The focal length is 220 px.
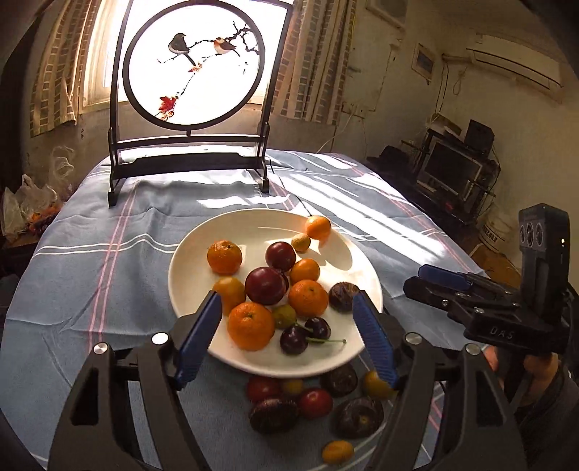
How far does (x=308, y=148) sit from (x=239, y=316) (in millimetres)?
1249

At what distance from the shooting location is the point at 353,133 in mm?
1296

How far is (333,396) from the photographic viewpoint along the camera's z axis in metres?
0.169

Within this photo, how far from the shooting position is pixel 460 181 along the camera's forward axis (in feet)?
3.730

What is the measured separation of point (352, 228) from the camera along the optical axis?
0.436 m

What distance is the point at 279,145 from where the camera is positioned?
119.7 cm

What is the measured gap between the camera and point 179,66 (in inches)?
11.80

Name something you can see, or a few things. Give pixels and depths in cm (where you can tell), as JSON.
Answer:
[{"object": "small yellow-green fruit", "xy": [301, 241], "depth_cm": 31.9}, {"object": "white plate", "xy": [188, 261], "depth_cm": 25.2}, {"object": "blue striped tablecloth", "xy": [90, 253]}]

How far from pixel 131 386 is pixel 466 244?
1.535m

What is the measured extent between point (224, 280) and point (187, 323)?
13.7 cm

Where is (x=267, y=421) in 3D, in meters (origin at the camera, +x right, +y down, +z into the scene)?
(-0.015, 0.140, 0.128)

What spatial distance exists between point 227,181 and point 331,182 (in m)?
0.295

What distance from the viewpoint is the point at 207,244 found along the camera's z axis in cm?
28.9

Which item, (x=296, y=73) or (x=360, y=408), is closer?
(x=360, y=408)

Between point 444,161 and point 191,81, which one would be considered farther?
point 444,161

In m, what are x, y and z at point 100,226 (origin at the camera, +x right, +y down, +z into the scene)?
(-0.318, -0.019, 0.279)

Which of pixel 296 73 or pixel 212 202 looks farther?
pixel 296 73

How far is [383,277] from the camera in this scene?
0.325 metres
